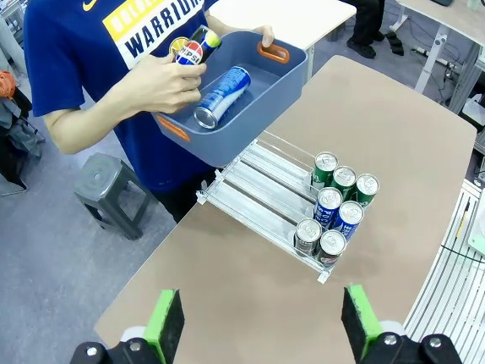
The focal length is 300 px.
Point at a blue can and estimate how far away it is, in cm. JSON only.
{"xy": [220, 84], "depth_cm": 53.2}
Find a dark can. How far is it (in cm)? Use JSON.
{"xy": [193, 50], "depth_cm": 45.6}
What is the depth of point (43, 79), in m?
0.408
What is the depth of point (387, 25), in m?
2.623
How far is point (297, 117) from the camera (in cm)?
89.5
